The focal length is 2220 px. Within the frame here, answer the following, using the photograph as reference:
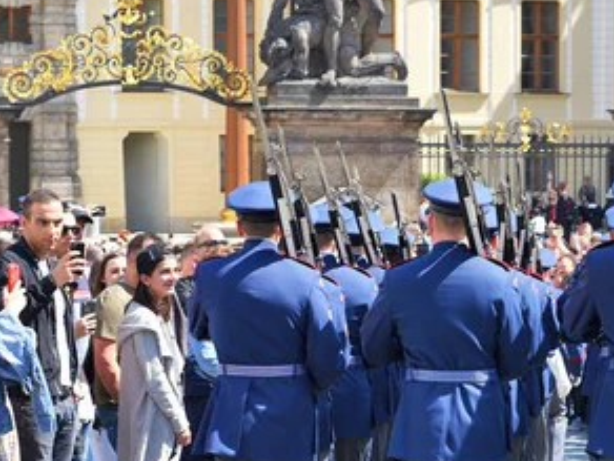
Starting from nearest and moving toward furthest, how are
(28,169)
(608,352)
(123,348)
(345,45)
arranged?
(608,352) → (123,348) → (345,45) → (28,169)

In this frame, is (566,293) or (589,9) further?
(589,9)

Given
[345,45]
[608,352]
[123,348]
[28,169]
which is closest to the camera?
[608,352]

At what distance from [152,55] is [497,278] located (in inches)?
660

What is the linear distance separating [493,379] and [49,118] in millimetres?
39162

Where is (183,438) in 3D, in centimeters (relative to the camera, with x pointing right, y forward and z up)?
(-63, 1144, -107)

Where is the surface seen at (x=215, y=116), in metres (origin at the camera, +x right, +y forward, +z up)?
(-2.01, 49.17, 2.50)

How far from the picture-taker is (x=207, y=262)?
984 centimetres

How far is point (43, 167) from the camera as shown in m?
48.0

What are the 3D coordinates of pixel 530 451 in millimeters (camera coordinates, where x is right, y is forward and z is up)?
(1200, 11866, -1184)

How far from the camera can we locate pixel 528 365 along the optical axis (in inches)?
373

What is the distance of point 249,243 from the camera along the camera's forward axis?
972cm

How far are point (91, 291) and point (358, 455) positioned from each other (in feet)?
8.43

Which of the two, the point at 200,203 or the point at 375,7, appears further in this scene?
the point at 200,203

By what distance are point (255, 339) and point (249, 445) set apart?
0.46 m

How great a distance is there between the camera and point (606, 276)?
366 inches

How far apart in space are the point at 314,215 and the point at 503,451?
112 inches

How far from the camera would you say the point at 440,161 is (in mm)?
33234

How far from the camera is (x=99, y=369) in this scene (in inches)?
469

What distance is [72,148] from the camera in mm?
48202

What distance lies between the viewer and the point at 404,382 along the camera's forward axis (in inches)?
370

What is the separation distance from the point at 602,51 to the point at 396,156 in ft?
84.3

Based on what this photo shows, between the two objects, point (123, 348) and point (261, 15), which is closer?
point (123, 348)
